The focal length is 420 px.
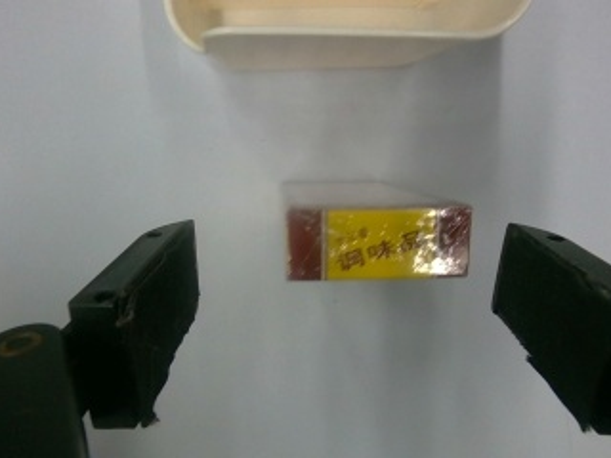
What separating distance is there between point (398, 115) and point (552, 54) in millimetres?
101

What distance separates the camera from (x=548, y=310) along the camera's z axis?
0.08 meters

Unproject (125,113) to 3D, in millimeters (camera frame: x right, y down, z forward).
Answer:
(-102, -65, 234)

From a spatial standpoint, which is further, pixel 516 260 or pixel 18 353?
pixel 516 260

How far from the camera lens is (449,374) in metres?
0.27

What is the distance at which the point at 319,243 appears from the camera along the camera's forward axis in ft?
0.43

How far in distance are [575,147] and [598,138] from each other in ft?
0.05

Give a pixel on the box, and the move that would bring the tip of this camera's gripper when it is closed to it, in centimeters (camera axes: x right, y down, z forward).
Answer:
(379, 245), offset (1.4, -0.1, 1.8)

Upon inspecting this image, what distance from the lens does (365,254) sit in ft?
0.43

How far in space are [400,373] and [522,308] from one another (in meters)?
0.20

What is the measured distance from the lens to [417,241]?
0.430 feet

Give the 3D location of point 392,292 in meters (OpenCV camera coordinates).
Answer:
(0.055, 0.040, 0.262)

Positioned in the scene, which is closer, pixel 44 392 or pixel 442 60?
pixel 44 392

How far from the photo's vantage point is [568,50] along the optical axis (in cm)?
24.8

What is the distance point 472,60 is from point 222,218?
0.18m

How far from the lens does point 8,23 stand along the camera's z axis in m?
0.22

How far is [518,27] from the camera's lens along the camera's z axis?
0.800ft

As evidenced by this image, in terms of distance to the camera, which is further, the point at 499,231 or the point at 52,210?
the point at 499,231
